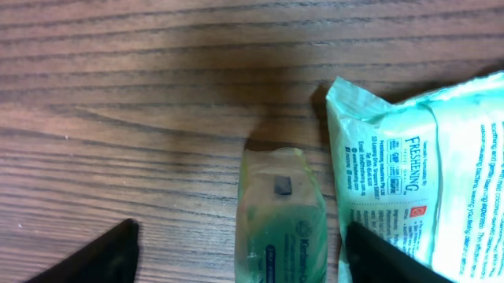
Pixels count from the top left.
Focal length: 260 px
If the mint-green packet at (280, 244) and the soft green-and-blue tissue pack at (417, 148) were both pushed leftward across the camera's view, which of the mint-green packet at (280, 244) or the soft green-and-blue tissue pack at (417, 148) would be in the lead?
the mint-green packet
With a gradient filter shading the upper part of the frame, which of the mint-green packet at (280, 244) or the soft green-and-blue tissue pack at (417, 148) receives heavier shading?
the soft green-and-blue tissue pack
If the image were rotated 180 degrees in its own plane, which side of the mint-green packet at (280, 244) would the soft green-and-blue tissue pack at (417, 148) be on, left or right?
left
